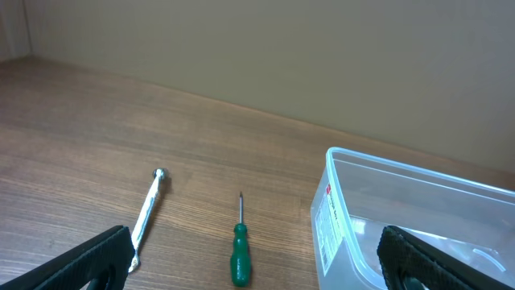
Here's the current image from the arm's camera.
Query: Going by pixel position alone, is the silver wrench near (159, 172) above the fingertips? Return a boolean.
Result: True.
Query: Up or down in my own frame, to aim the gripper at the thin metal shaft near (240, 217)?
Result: You'd move down.
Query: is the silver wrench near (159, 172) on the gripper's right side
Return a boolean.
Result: False
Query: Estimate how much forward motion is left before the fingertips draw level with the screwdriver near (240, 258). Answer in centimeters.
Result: 11.5 centimeters or so.
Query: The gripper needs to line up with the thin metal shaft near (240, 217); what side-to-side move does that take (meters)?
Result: Maybe 0.023 meters left.
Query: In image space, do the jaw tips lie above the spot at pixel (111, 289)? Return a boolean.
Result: True.
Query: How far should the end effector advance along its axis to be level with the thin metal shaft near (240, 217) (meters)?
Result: It's 0.182 meters.
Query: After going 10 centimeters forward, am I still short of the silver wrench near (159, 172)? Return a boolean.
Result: True
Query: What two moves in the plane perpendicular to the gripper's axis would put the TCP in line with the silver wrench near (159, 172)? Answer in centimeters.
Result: You'd move 12.7 centimeters left and 10.6 centimeters down.
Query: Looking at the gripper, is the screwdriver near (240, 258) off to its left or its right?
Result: Pretty sure it's left.
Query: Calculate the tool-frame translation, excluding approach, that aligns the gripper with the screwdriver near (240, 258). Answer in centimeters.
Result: The gripper should go 1.8 centimeters left and 14.5 centimeters down.
